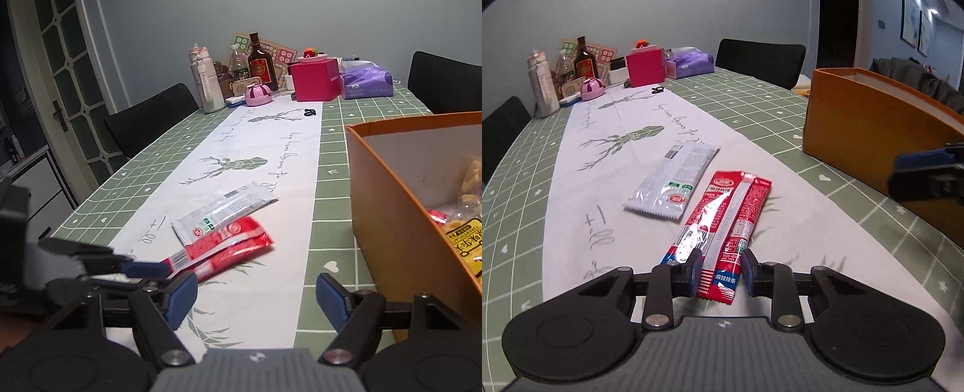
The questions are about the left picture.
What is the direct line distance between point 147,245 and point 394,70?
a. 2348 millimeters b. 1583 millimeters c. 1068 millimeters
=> c.
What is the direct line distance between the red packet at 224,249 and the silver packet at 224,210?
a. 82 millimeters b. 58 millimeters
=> a.
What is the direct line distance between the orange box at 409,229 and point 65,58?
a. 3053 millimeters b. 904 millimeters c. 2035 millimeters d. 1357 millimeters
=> c.
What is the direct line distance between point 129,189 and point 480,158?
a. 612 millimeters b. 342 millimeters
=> a.
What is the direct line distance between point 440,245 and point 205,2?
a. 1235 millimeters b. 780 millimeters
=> a.
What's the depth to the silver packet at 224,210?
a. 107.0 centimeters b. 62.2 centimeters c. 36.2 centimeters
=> c.
